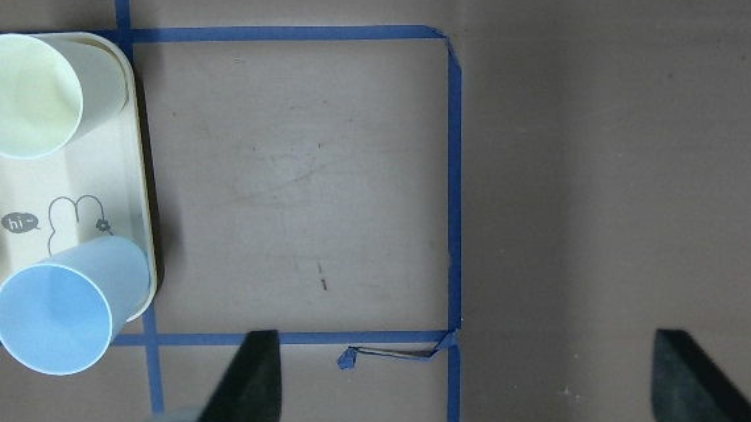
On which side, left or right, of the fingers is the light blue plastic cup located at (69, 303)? left
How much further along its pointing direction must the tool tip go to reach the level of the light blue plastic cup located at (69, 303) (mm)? 277 mm
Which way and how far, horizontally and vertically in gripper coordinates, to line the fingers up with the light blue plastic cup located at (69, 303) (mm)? 277 mm left, then 109 mm down
